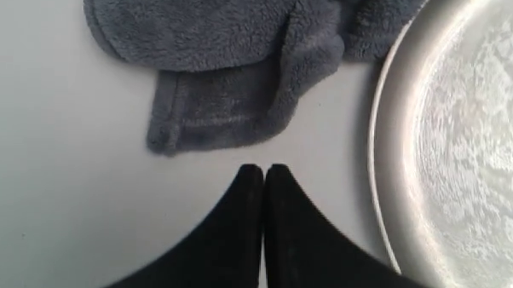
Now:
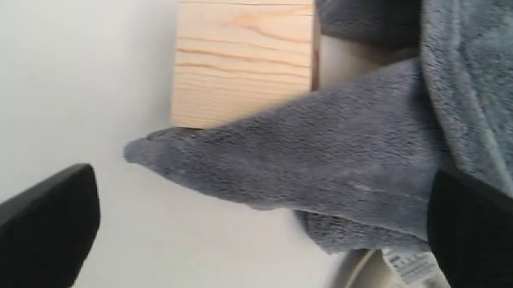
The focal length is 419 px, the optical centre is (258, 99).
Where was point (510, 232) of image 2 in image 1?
on the gripper
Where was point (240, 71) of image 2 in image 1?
out of view
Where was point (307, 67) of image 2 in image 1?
out of view
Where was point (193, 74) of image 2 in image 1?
out of view
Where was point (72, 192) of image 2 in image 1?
on the gripper
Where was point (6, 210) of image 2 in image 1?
on the gripper
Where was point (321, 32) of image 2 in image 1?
out of view
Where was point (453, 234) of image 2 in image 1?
on the gripper
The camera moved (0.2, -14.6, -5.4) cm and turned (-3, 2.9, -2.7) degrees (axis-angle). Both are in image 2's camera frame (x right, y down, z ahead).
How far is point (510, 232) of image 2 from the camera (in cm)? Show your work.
Match in image 1: it moves with the camera, so can't triangulate
Depth by eye ≈ 8.6 cm
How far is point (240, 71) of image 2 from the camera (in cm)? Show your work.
Match in image 1: out of view, so can't triangulate
Depth by eye ≈ 23.9 cm
